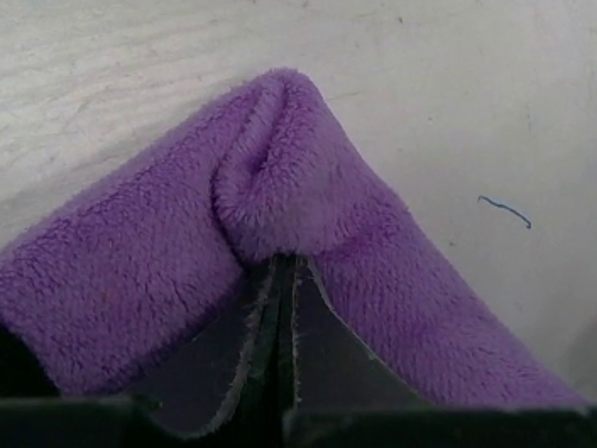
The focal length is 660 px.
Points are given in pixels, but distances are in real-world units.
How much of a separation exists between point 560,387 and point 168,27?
0.126 meters

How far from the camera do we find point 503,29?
20.7cm

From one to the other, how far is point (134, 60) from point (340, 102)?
5.5cm

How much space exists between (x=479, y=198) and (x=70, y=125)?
0.118 m

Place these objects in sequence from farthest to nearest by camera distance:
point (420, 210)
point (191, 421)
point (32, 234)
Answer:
1. point (420, 210)
2. point (32, 234)
3. point (191, 421)

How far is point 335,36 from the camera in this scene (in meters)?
0.174

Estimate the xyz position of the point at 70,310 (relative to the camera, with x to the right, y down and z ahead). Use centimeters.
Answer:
(-4.1, 1.5, 12.1)

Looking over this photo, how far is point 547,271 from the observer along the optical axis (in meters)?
0.209

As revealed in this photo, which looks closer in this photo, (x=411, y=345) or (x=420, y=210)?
(x=411, y=345)

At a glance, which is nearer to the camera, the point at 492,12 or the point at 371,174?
the point at 371,174

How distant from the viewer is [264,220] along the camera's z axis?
0.460 ft

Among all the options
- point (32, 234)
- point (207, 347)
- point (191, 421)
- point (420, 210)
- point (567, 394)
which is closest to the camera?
point (191, 421)

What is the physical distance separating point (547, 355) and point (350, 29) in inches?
4.60

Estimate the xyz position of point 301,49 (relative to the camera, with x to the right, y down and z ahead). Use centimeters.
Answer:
(0.1, -4.5, 16.9)

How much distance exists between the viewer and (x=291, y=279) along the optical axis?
0.129 metres

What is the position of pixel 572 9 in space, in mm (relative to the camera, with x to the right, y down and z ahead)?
(99, -77, 226)

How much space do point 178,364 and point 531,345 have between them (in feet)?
0.470

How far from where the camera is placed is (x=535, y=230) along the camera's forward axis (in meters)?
0.207

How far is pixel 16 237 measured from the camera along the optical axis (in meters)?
0.133

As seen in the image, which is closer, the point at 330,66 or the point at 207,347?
the point at 207,347

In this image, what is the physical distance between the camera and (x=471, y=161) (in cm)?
19.5

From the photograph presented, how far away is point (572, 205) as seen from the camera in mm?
217

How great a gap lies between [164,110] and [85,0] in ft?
0.096
